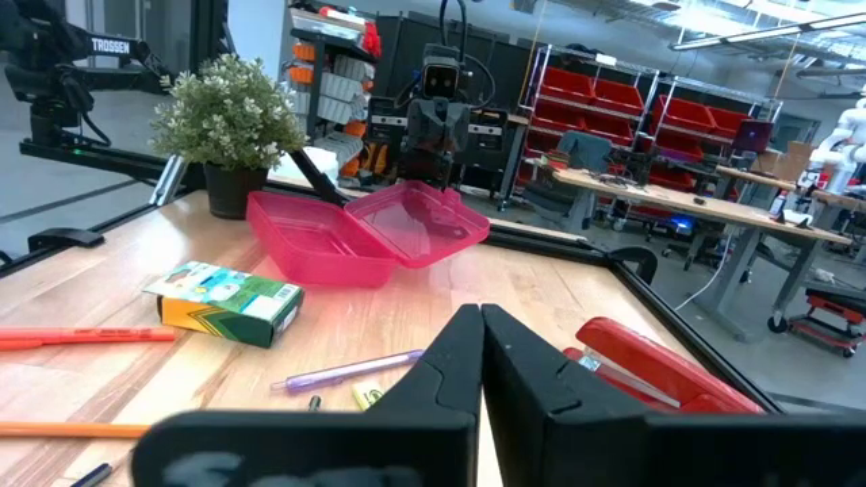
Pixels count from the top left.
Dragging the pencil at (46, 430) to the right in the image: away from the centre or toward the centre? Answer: Toward the centre.
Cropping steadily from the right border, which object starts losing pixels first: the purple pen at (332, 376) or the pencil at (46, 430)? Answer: The purple pen.
